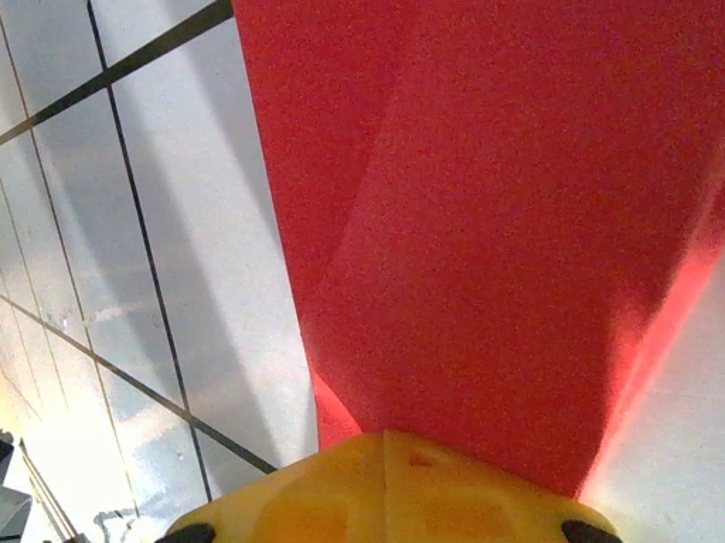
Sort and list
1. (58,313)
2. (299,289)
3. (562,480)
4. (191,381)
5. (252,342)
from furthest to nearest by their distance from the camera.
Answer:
(58,313)
(191,381)
(252,342)
(299,289)
(562,480)

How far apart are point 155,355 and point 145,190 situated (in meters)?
0.059

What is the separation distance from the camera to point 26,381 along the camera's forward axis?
1.476 ft

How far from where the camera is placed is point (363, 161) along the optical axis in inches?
3.12

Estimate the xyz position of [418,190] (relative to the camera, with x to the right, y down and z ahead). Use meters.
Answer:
(0.007, -0.011, 0.073)

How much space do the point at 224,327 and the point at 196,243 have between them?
21mm

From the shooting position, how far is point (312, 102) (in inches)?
3.28

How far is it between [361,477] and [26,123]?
0.728ft

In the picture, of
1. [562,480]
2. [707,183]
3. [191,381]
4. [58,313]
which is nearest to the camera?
[707,183]

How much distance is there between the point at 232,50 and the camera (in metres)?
0.099

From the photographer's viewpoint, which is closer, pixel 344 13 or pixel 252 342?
pixel 344 13

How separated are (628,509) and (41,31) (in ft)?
0.675

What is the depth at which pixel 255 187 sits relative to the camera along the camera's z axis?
10.6cm

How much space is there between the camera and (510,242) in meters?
0.066

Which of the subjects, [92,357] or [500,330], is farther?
[92,357]

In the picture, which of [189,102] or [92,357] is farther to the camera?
[92,357]

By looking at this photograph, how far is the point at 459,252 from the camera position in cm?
7.2

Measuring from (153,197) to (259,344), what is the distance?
0.053 m

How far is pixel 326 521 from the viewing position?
0.070 m

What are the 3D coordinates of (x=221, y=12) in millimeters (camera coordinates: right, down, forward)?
(-25, -46, 98)

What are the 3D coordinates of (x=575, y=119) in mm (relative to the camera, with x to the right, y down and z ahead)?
(21, -15, 55)

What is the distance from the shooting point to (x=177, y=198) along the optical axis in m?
0.134

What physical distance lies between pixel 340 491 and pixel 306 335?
1.43 inches
